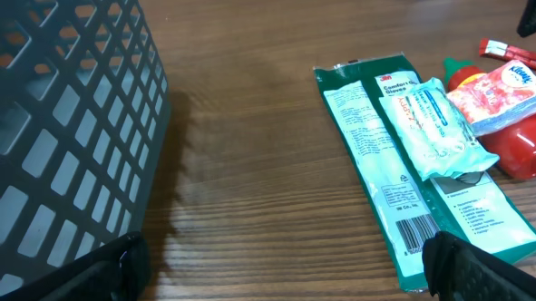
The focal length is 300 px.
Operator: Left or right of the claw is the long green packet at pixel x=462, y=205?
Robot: Right
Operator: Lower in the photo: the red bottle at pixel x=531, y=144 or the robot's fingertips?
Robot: The robot's fingertips
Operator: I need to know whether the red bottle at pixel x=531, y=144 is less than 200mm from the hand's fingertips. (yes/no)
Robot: No
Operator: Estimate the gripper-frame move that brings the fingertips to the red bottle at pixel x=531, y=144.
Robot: Right: 22.5cm, down: 5.0cm, forward: 17.4cm
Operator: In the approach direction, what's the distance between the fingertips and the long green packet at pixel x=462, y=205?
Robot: 15.7cm
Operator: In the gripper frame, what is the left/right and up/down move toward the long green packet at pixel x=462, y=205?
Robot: Right: 16.7cm, down: 10.7cm
